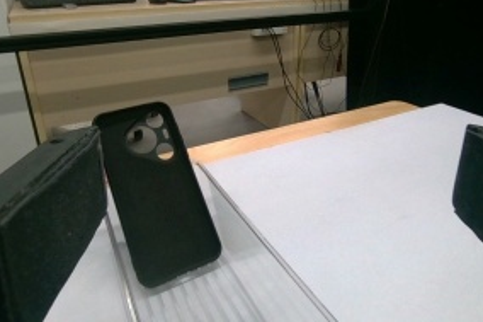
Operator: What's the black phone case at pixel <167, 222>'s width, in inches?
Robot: 3.0 in
